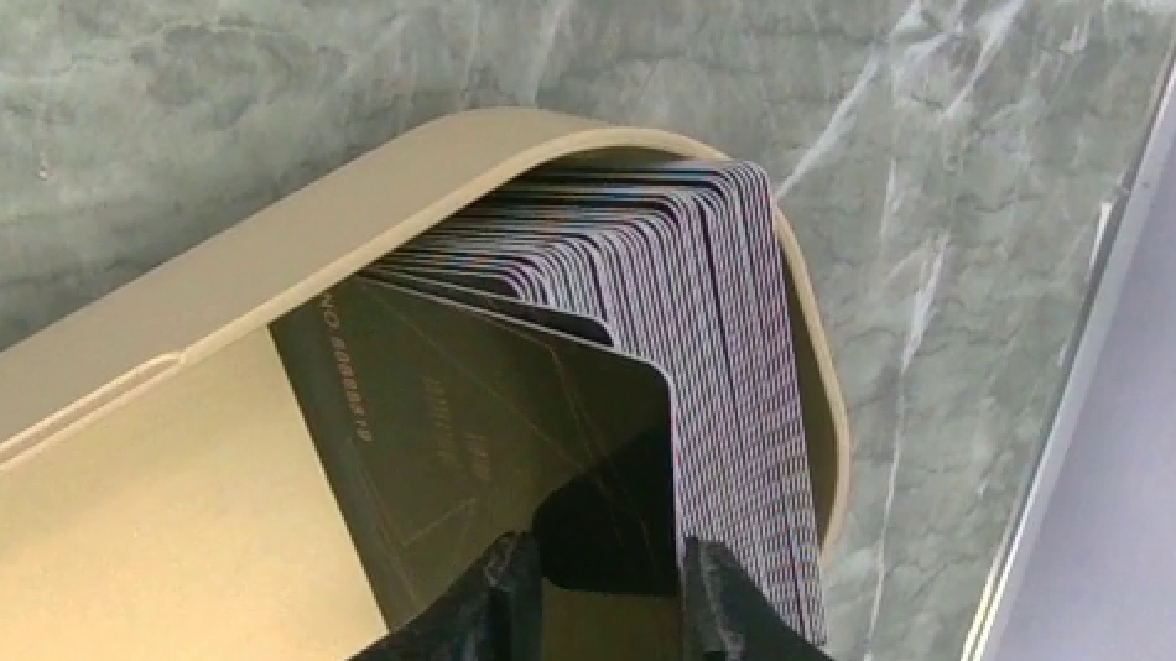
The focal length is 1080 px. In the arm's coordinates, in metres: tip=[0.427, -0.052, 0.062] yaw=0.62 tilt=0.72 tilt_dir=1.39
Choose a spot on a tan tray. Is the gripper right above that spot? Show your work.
Tan tray: pixel (45, 565)
Spot straight below the gripper: (612, 557)
Gap right in the image ≈ -0.068 m
Gap up in the image ≈ -0.006 m
Image right, in the arm's axes = (cos(yaw), sin(yaw)) = (cos(0.62), sin(0.62)) = (0.814, 0.581)
Image up, in the arm's axes = (-sin(yaw), cos(yaw)) = (-0.581, 0.814)
Move = gap right × image right + gap up × image up = -0.068 × (0.814, 0.581) + (-0.006) × (-0.581, 0.814) = (-0.052, -0.044) m
Target = tip + move = (0.427, -0.052) + (-0.052, -0.044) = (0.375, -0.096) m
Length of the move = √((-0.052)² + (-0.044)²) = 0.068 m
Lined up (within 0.02 m)? 0.068 ≥ 0.02, so no
